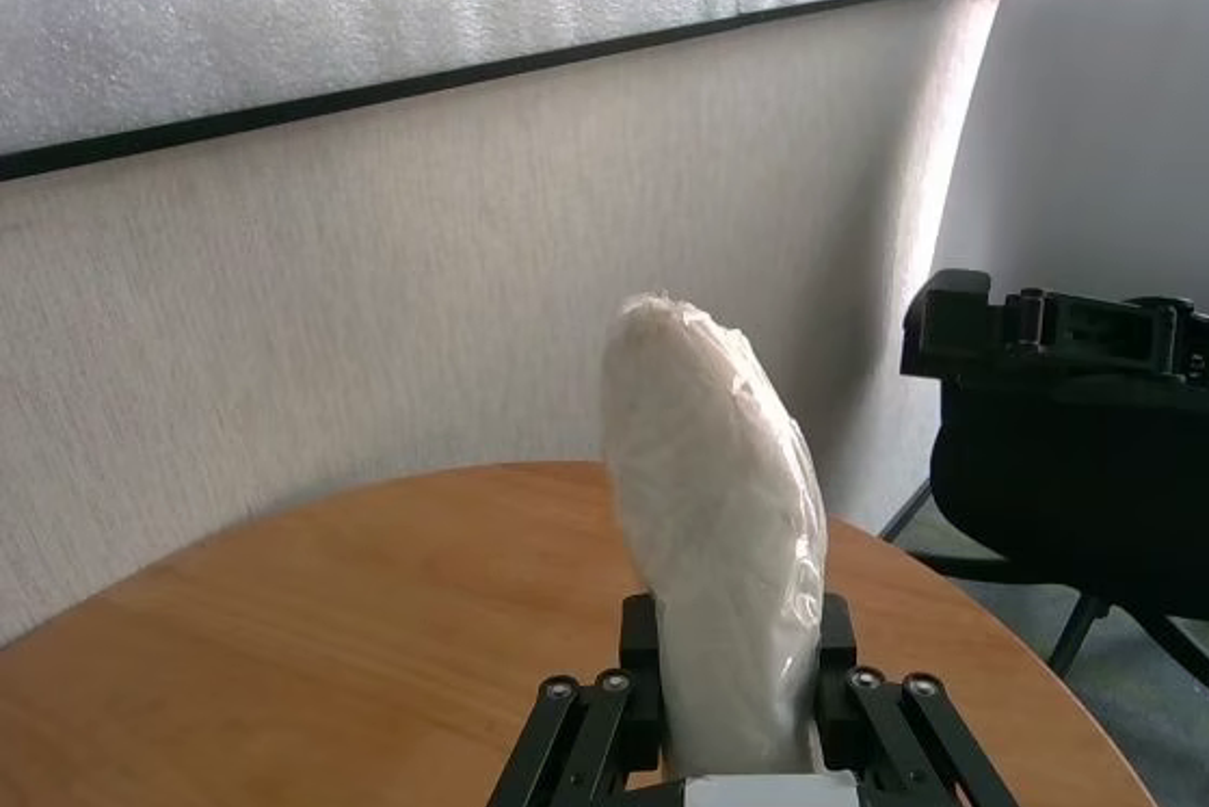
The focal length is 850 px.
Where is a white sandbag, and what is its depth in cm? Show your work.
Position in the image: (719, 498)
Opposite edges: (632, 552), (823, 512)
Size in the image = √((823 − 632)² + (552 − 512)²) = 195 px
Real size ≈ 3.9 cm
Depth = focal length × real size / size in the image = 850 × 3.9 / 195 = 17.0 cm
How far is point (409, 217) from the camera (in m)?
0.59
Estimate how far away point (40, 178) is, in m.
0.41
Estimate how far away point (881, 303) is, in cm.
131.5
